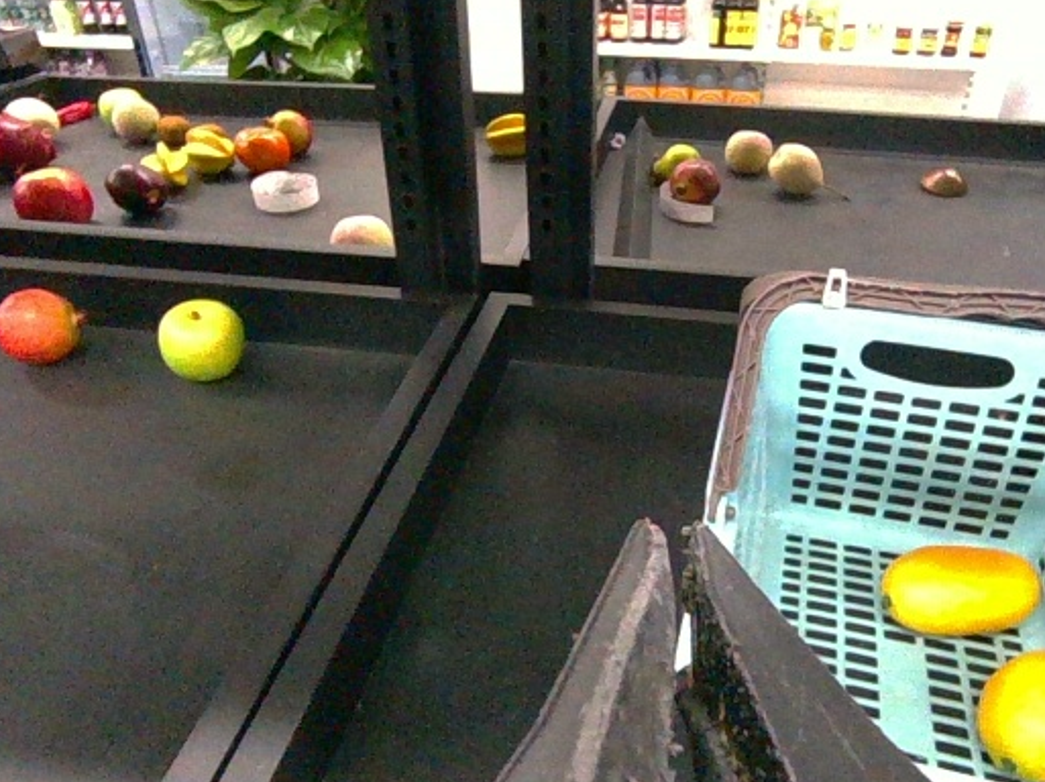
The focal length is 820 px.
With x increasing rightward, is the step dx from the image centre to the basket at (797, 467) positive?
yes

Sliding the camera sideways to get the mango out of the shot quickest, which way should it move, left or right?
left

